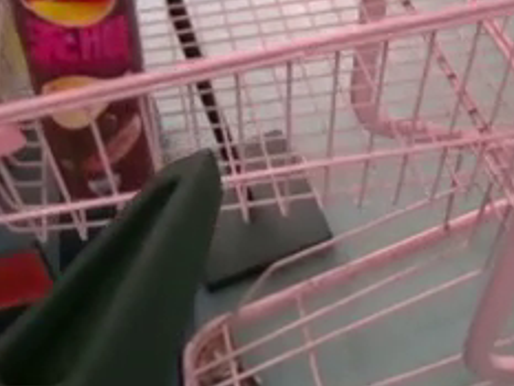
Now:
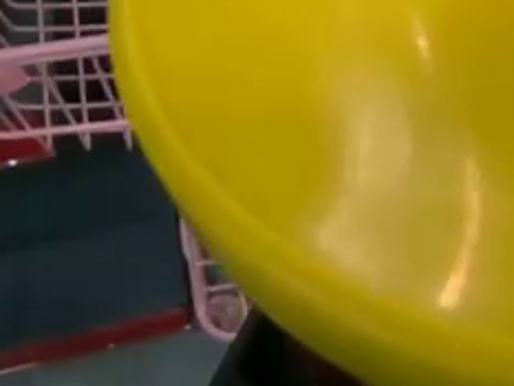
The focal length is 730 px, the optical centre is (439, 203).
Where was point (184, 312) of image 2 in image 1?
out of view
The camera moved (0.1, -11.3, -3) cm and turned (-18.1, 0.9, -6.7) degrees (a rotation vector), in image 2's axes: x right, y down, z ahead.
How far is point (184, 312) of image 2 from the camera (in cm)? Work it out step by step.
Same point in image 1: out of view, so can't triangulate
Depth by eye ≈ 94.8 cm
